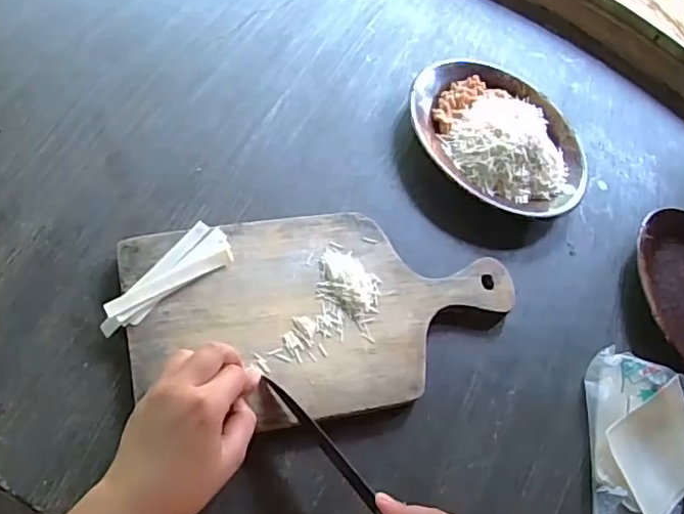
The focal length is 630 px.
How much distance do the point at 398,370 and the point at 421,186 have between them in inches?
7.20

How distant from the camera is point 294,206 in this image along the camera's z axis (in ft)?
1.732

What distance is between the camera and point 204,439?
0.346 metres

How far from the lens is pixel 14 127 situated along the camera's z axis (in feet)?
1.650

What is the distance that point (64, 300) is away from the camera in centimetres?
43.4

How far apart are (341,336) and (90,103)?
0.310 metres

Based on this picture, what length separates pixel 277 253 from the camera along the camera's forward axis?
483mm

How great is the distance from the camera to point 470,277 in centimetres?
52.0

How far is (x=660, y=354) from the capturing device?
0.569 meters

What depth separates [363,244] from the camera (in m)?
0.506

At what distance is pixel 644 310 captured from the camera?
587mm

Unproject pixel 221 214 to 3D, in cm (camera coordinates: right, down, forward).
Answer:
(-9.8, -3.4, 50.6)

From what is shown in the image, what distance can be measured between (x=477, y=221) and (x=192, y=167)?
0.256m

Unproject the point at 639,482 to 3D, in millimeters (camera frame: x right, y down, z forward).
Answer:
(270, 172, 473)

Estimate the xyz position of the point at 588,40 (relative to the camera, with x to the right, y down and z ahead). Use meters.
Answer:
(0.360, -0.298, 0.790)
